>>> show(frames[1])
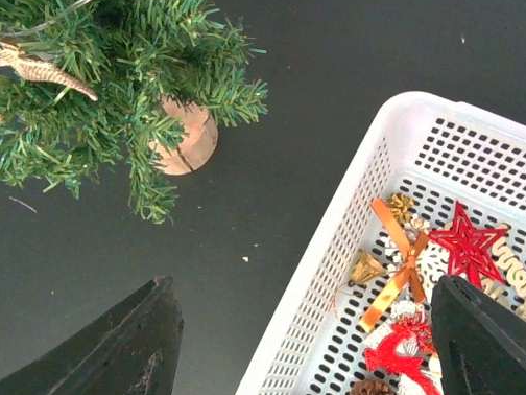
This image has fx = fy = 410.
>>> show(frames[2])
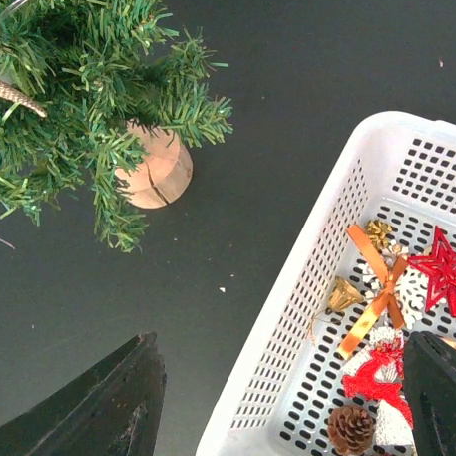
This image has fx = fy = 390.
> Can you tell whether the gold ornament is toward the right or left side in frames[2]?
right
